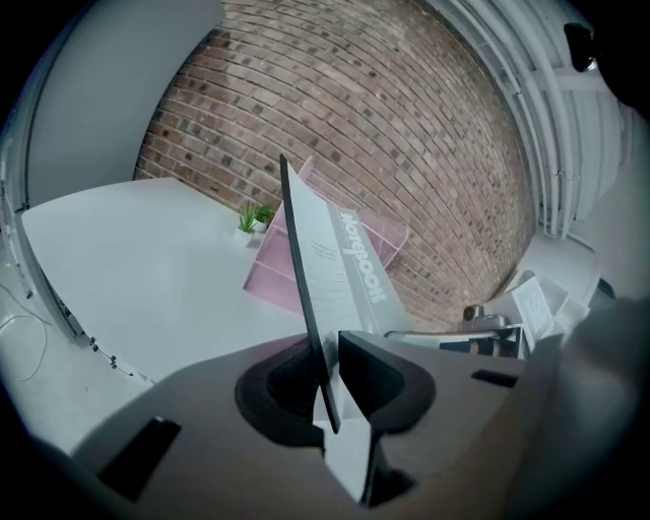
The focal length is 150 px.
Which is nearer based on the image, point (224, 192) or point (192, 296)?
point (192, 296)

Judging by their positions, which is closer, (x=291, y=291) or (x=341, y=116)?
(x=291, y=291)

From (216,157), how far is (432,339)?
775 millimetres

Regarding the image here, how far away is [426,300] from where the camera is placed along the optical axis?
1033 mm

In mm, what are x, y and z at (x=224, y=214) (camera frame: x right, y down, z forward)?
(-373, -154, 490)

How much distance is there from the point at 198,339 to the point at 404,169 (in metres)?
0.860

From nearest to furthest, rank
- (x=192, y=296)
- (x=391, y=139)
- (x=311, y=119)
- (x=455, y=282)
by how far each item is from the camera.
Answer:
(x=192, y=296) < (x=311, y=119) < (x=391, y=139) < (x=455, y=282)

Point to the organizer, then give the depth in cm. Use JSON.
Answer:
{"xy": [272, 272], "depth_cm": 27.4}

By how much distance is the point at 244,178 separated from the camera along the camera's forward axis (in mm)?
520

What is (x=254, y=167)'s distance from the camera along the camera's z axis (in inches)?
20.04

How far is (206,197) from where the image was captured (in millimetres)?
506

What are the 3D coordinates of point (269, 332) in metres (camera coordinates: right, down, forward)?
(-0.105, 0.140, 0.256)

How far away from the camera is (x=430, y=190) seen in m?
0.652

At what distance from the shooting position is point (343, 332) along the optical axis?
10.1 centimetres

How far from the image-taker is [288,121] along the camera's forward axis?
1.481 feet

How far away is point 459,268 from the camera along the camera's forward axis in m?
0.956

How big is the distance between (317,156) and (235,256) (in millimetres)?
468

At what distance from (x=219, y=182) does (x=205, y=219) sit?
8.81 inches

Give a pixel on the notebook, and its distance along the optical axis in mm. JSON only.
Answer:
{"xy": [339, 266], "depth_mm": 142}
